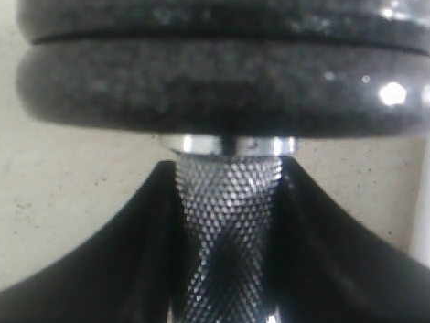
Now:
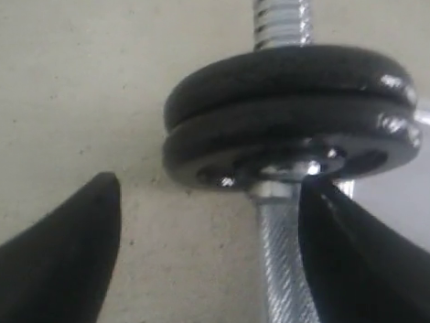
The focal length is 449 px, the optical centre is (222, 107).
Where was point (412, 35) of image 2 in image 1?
out of view
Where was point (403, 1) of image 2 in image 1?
out of view
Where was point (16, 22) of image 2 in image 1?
out of view
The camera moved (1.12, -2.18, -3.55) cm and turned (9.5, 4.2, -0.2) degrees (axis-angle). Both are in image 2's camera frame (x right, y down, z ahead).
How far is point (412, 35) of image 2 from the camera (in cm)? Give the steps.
Match in image 1: out of view, so can't triangulate
Estimated depth ≈ 24.9 cm
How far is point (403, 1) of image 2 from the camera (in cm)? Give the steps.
Match in image 1: out of view, so can't triangulate
Estimated depth ≈ 25.4 cm
